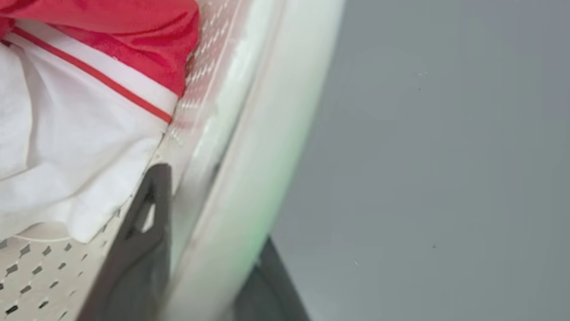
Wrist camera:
Prompt: How far apart are the point at (x=366, y=143) and the point at (x=382, y=298) in real space, point to point? No need to be exact.
Response: Around 136 millimetres.

Prompt: Looking at this photo, is the point at (x=366, y=143) or the point at (x=16, y=206) farther from where the picture was taken?
Response: The point at (x=366, y=143).

Prompt: How far does the point at (x=382, y=298) lie from the point of view of this shot? No need to be exact.
Response: Around 407 millimetres.

Prompt: How long would a straight line from the point at (x=458, y=200) to the point at (x=491, y=295) be? No need to be exact.
Response: Around 89 millimetres.

Prompt: Tell me the distance from the viewpoint to the point at (x=491, y=295). No need to be exact.
Response: Around 426 millimetres.

